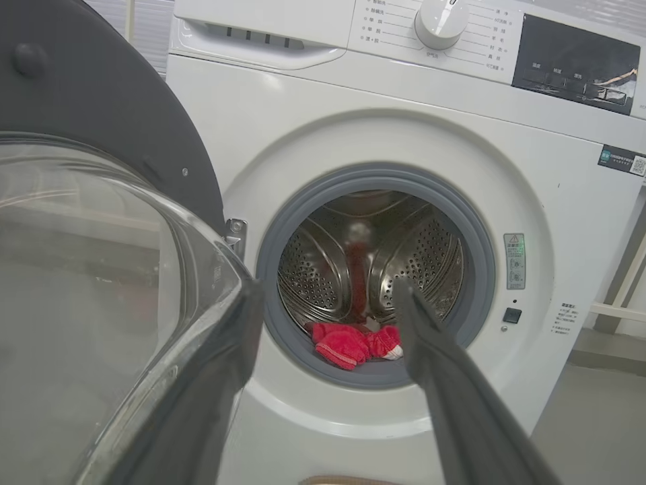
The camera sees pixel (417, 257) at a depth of 0.760 m.
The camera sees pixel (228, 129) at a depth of 0.383 m.
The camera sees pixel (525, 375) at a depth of 0.463 m.
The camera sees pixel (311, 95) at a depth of 0.368 m.
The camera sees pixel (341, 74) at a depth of 0.360 m.
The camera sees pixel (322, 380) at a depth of 0.502 m.
